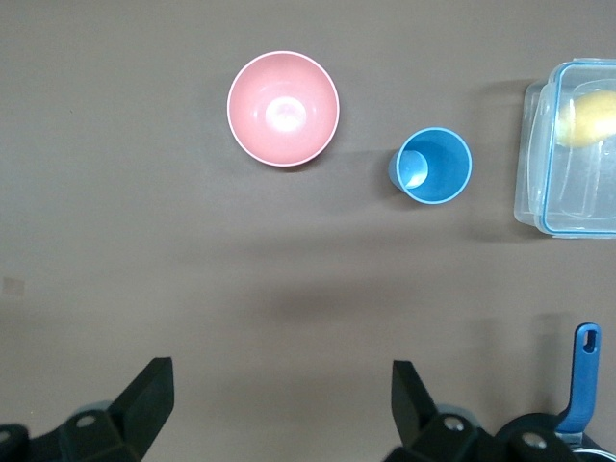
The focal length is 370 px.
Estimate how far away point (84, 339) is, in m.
0.54
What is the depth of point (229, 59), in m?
0.49
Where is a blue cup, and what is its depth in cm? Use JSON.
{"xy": [430, 167], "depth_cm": 50.0}
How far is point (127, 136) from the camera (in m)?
0.50
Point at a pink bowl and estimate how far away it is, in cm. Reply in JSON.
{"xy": [283, 105], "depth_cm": 48.5}
